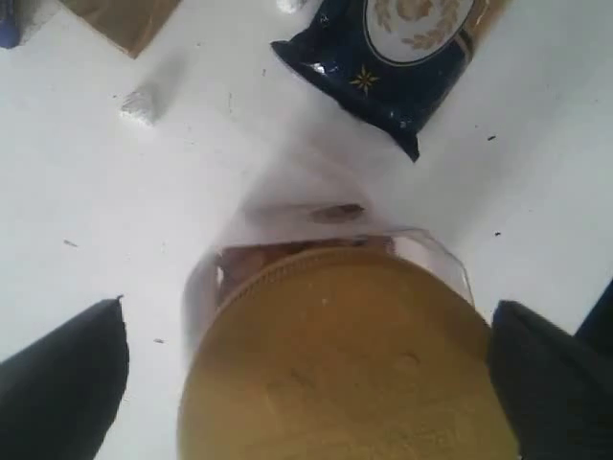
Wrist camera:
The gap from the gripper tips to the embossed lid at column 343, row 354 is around 9 mm.
